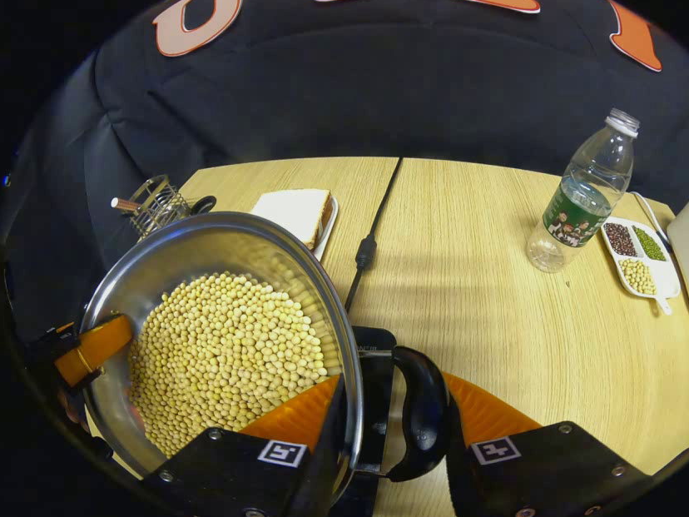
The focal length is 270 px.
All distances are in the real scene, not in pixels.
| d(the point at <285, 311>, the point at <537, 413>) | 9.6 in |
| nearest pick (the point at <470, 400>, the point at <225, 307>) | The point at <470, 400> |
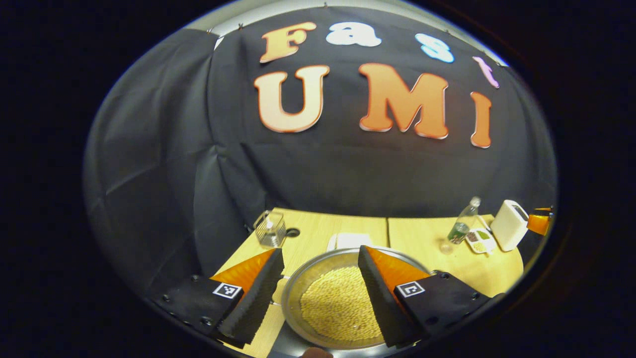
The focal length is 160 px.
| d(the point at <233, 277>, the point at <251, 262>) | 1.1 in |
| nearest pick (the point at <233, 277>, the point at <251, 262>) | The point at <233, 277> |
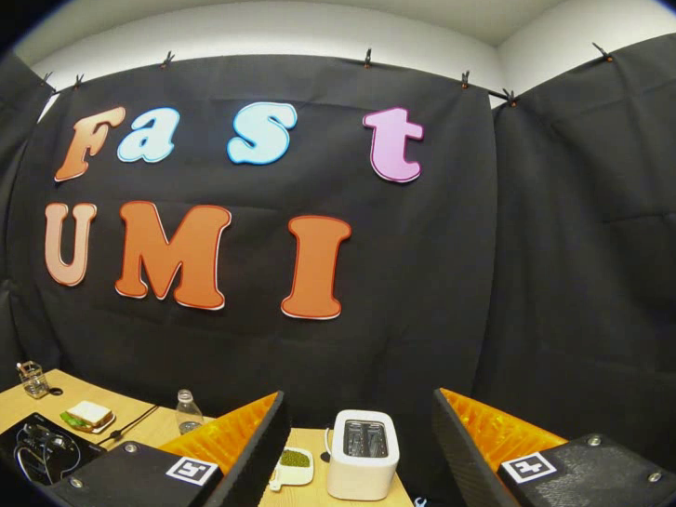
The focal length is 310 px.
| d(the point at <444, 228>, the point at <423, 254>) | 4.1 in |
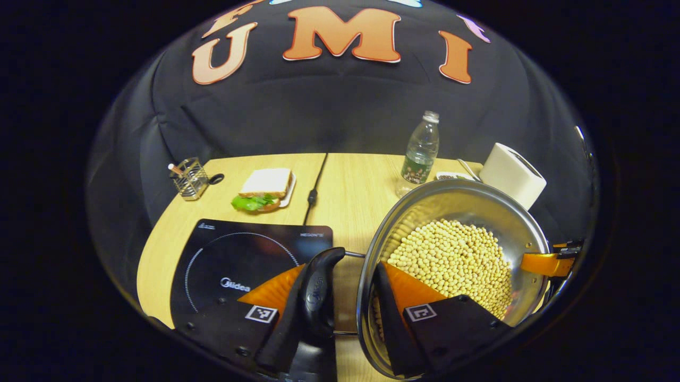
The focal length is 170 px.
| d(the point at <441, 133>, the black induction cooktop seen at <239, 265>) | 26.2 in |
